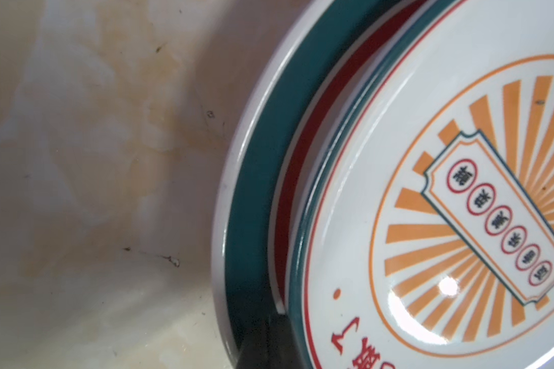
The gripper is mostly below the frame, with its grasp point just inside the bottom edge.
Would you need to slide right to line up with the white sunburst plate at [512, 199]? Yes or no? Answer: Yes.
